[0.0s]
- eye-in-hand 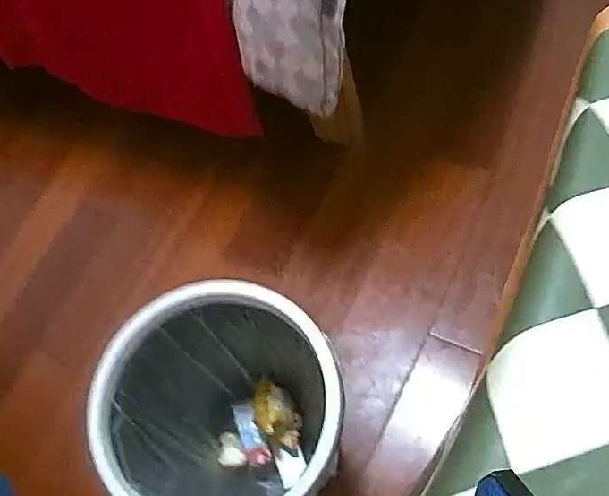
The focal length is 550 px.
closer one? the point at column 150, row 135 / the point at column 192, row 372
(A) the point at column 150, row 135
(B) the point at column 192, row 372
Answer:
B
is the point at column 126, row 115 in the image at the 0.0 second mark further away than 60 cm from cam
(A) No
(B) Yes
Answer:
B
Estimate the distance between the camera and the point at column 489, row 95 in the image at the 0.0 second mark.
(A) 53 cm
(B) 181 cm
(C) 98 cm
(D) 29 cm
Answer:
C
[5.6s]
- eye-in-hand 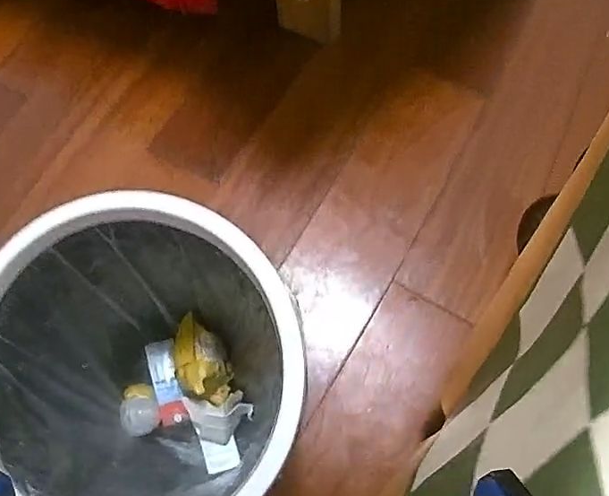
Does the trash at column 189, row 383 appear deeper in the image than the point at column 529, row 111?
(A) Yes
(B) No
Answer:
B
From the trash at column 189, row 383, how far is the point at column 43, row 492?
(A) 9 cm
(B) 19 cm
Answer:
B
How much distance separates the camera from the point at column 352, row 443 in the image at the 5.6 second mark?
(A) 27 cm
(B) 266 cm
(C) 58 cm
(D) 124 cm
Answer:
C
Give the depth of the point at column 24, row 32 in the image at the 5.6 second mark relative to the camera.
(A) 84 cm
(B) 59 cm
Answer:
A
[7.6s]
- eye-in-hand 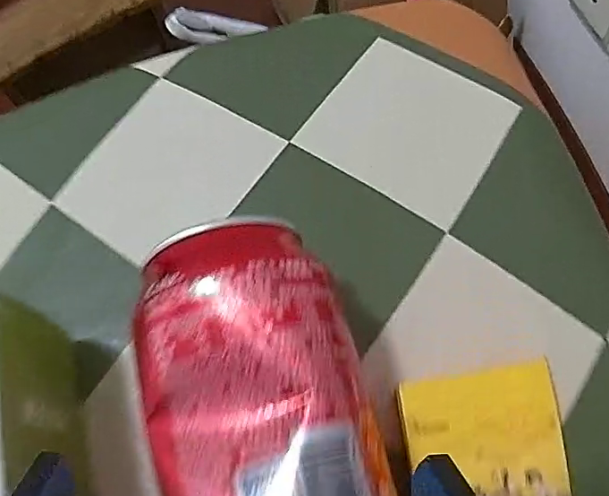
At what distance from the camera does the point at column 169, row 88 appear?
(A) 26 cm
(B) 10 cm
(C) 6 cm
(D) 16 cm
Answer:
A
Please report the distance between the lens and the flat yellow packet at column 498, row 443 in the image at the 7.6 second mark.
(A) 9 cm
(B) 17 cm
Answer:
B
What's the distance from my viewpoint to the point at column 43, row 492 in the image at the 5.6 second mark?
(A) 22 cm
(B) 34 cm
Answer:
B
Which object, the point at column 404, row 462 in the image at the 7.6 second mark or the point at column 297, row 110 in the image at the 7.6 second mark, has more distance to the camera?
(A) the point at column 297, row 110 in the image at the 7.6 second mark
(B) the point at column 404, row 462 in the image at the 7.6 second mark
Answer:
A
